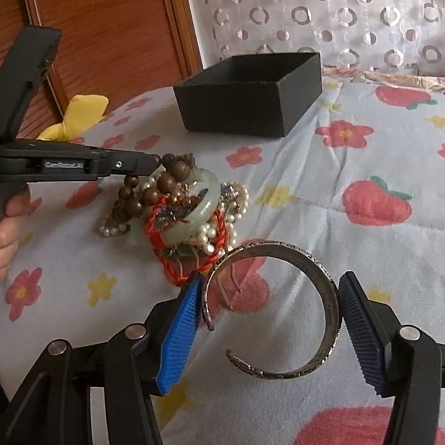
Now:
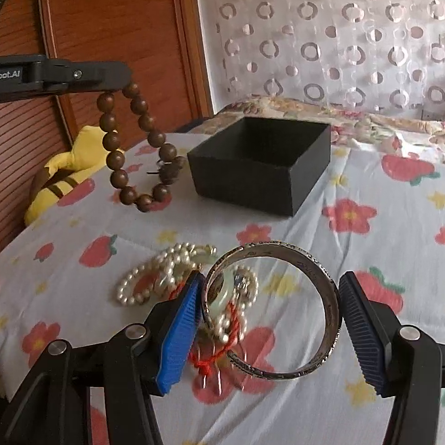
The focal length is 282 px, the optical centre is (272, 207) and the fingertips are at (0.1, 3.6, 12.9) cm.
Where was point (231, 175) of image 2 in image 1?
[218, 100]
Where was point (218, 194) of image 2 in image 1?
[207, 125]
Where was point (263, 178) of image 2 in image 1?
[251, 98]
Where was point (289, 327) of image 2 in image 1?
[284, 236]
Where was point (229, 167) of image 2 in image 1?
[216, 92]
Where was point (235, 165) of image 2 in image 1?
[221, 89]
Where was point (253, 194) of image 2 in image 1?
[241, 117]
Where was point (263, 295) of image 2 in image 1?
[254, 208]
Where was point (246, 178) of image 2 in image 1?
[233, 100]
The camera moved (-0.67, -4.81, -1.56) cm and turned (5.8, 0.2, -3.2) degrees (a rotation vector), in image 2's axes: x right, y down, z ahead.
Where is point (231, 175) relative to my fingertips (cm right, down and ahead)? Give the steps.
Match in image 1: (218, 100)
Lens distortion: too large to triangulate
Depth by eye ≈ 28.1 cm
Right of the camera = (x - centre x) · depth / focal length = (231 - 272) · 28.1 / 282 = -4.1 cm
Down from the camera = (y - centre y) · depth / focal length = (175 - 207) · 28.1 / 282 = -3.2 cm
Offset = (right, down, depth) - fingertips = (-4.1, -3.2, 28.1) - (0.1, 3.6, 12.9) = (-4.2, -6.8, 15.2) cm
Between the fingers? no
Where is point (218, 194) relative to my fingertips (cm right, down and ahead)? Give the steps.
Match in image 1: (207, 125)
Lens distortion: too large to triangulate
Depth by eye ≈ 30.8 cm
Right of the camera = (x - centre x) · depth / focal length = (218 - 272) · 30.8 / 282 = -5.9 cm
Down from the camera = (y - centre y) · depth / focal length = (194 - 207) · 30.8 / 282 = -1.4 cm
Offset = (right, down, depth) - fingertips = (-5.9, -1.4, 30.8) - (0.1, 3.6, 12.9) = (-6.0, -5.0, 17.9) cm
Between the fingers? no
